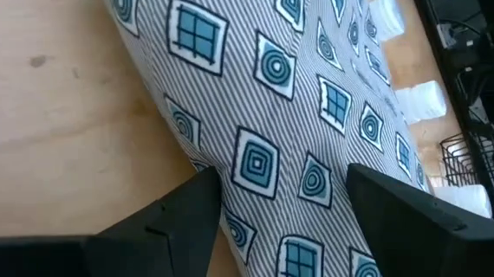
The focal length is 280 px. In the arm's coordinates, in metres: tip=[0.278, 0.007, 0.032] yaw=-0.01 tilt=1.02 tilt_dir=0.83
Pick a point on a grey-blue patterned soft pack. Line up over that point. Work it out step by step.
Grey-blue patterned soft pack: pixel (250, 37)
Where the gripper would land: (286, 173)
Error right in the picture: about -0.034 m
Error up in the picture: about 0.038 m
Picture right, in the arm's axes = (cos(yaw), sin(yaw)) = (cos(-0.01), sin(-0.01)) = (1.000, -0.010)
Picture up, in the arm's axes = (-sin(yaw), cos(yaw)) = (0.010, 1.000)
Move = error right * picture right + error up * picture up = -0.034 * (1.000, -0.010) + 0.038 * (0.010, 1.000) = (-0.034, 0.038) m
Goal = tip + move = (0.278, 0.007) + (-0.034, 0.038) = (0.244, 0.045) m
Distance to move = sqrt((-0.034)^2 + 0.038^2) = 0.051 m
Lined up before the move (within 0.02 m)? 0.051 >= 0.02, so no
